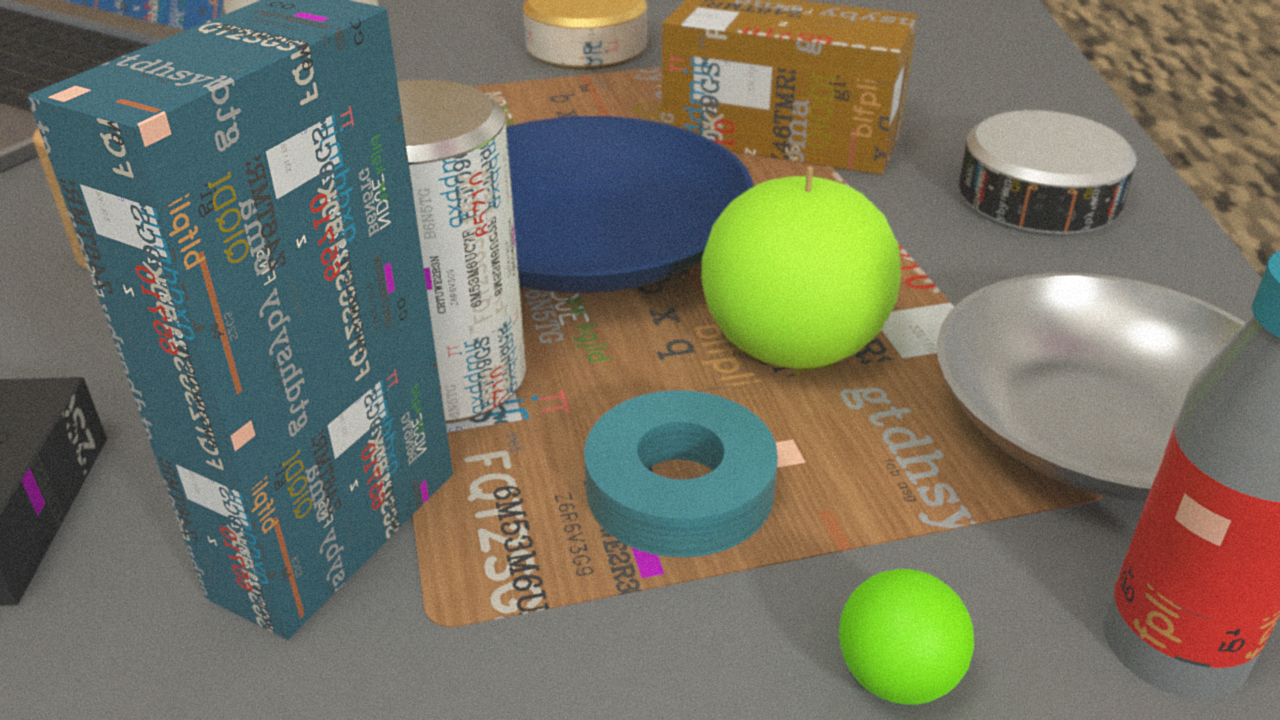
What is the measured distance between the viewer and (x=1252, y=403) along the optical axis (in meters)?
0.28

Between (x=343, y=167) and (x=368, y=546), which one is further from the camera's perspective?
(x=368, y=546)

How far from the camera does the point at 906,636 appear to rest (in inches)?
12.39

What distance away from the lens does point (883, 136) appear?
604mm

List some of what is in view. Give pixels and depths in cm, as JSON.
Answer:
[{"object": "box", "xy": [263, 289], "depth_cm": 30.1}]

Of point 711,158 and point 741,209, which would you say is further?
point 711,158

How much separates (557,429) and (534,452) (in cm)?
1.6

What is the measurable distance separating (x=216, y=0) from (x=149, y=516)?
0.46 m

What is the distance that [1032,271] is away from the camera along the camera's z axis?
0.54 m

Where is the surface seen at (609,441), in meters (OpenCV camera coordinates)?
(-0.011, 0.030, 0.407)

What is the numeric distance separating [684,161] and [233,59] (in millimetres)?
331

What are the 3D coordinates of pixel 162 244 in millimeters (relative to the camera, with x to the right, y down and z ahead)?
(-117, -28, 270)

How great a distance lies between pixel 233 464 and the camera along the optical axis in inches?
12.27

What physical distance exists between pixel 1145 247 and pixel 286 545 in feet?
1.44

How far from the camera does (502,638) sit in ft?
1.18

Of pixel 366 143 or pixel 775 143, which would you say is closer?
pixel 366 143

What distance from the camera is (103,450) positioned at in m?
0.43

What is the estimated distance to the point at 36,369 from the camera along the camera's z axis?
47.7 cm
